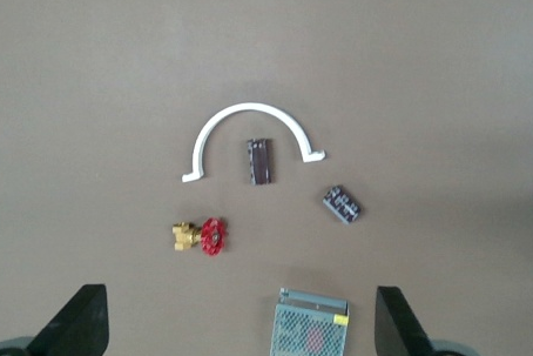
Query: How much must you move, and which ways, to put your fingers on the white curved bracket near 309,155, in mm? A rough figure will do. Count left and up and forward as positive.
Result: (-62, 3, 446)
